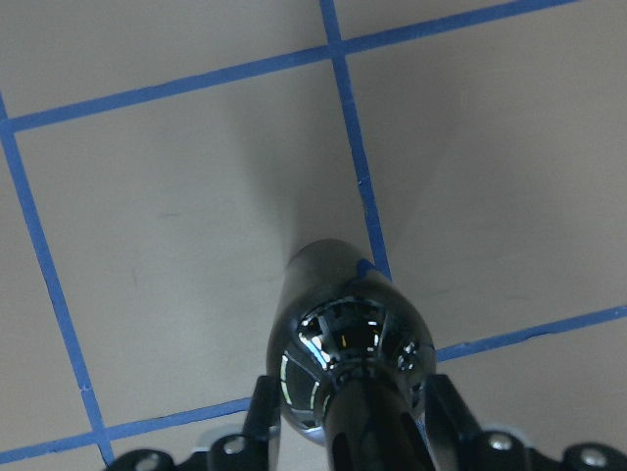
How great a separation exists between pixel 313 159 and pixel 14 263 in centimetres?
23.2

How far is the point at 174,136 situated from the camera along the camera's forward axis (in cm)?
32.3

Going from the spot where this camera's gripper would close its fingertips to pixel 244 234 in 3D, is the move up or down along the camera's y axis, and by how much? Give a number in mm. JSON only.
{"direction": "up", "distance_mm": 59}

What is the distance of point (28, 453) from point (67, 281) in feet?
0.472

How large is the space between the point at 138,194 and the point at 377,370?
236mm

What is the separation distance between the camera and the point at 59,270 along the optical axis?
13.10 inches

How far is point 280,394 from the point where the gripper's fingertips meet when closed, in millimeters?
36

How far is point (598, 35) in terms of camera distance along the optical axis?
32.4cm

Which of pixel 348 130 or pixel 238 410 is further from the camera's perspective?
pixel 238 410

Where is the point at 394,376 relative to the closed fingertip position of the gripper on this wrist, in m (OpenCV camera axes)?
(0.016, -0.007, 0.004)

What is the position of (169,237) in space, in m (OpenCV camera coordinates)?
(-0.108, 0.002, 0.332)

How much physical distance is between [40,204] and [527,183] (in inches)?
14.02

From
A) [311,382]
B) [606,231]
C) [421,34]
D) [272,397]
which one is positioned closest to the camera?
[272,397]

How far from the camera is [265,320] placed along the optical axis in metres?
0.344

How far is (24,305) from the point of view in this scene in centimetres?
33.5

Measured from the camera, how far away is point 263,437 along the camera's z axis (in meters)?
0.119

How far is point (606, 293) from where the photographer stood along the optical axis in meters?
0.351

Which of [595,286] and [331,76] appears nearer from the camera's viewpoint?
[331,76]

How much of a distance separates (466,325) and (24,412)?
34.8 cm

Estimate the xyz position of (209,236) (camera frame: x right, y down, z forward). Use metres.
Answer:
(-0.080, 0.002, 0.333)

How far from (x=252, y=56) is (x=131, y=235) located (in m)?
0.155

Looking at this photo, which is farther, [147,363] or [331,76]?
[147,363]

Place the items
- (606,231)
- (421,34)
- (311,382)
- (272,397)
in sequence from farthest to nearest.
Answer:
1. (606,231)
2. (421,34)
3. (311,382)
4. (272,397)

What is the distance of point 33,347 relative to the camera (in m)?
0.340

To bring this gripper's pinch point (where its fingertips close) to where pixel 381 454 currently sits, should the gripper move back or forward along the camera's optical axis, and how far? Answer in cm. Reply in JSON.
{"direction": "back", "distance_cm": 4.3}

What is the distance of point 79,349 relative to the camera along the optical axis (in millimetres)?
342

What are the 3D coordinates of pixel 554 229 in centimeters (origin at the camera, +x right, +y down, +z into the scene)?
(18.0, -0.4, 34.3)
